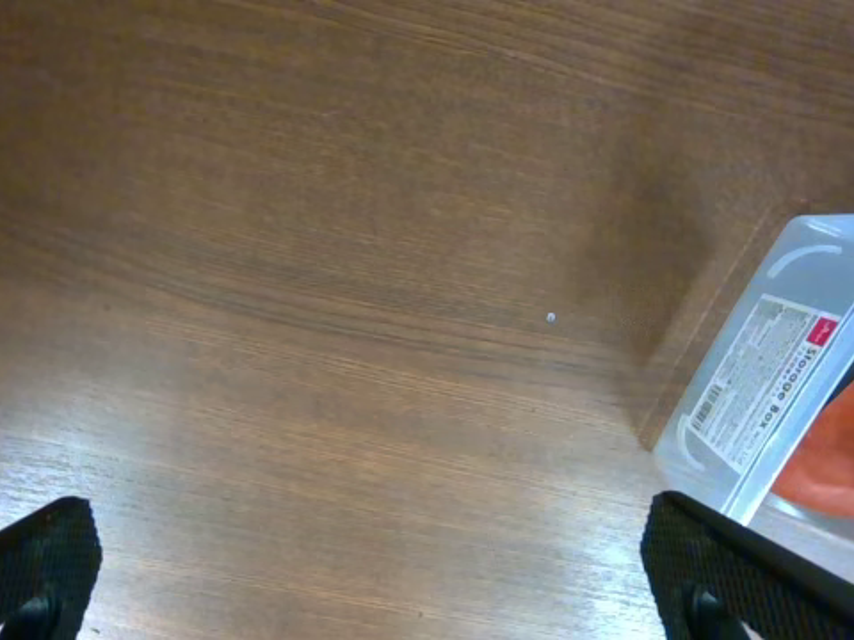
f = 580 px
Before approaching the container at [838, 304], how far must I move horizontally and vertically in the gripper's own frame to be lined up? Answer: Right 19.9 centimeters; down 2.9 centimeters.
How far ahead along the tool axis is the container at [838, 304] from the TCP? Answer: ~15.3 centimeters.
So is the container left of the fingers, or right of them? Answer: Right.
